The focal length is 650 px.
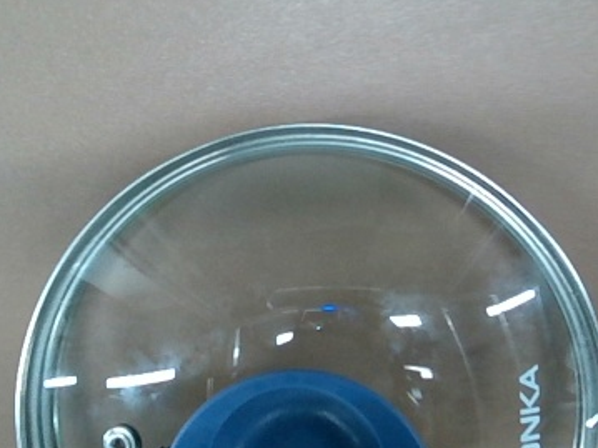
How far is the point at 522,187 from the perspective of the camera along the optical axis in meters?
0.192

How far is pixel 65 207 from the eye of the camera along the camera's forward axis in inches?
7.90

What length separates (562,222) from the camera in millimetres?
193

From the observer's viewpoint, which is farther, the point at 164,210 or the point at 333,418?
the point at 164,210

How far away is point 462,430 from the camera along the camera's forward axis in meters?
0.197

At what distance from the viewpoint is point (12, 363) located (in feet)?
0.700

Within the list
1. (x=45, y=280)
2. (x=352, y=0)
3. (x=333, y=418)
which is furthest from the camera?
(x=45, y=280)

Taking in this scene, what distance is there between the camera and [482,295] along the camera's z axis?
19.1cm

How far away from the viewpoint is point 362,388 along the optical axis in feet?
0.484

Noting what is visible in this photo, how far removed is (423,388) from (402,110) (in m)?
0.085

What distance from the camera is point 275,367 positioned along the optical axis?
199 millimetres

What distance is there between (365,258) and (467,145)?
1.78 inches

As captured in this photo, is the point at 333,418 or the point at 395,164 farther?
the point at 395,164

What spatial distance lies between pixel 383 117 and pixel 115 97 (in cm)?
7.8

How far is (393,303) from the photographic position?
7.63 inches

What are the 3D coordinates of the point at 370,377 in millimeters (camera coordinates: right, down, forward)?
(22, 47, 197)

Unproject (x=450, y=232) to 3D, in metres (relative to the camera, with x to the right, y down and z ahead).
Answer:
(0.045, 0.002, 0.189)

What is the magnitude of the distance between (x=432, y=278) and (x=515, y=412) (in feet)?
0.163

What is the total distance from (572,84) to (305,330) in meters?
0.108

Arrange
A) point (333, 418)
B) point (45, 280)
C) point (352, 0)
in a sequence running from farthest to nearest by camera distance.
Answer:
point (45, 280)
point (352, 0)
point (333, 418)

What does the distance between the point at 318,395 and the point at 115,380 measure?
0.271 ft

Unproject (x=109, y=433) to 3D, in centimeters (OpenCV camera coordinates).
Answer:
(-5.8, 6.4, 20.0)
